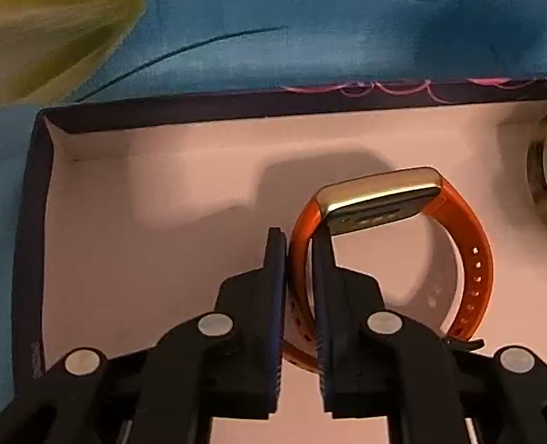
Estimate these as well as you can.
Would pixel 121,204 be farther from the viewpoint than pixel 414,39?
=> no
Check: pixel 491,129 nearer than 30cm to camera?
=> yes
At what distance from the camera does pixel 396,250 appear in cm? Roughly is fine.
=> Approximately 14cm.
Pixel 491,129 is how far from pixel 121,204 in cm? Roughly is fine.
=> Roughly 15cm.
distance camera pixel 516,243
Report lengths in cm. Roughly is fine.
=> I'd estimate 15cm.
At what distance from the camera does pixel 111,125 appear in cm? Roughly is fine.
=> About 13cm from the camera.
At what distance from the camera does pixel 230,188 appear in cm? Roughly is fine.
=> 14cm from the camera.
